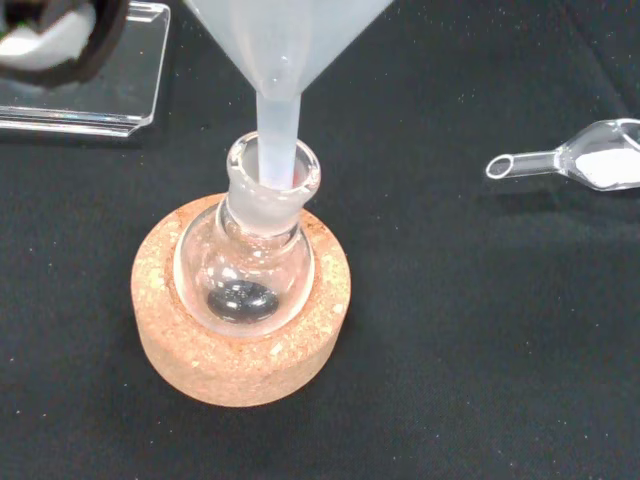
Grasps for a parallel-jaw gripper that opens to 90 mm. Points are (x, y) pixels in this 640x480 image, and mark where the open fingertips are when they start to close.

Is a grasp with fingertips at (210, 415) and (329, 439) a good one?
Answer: No

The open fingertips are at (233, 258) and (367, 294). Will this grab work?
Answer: No

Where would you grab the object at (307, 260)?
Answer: [[207, 187], [332, 220]]

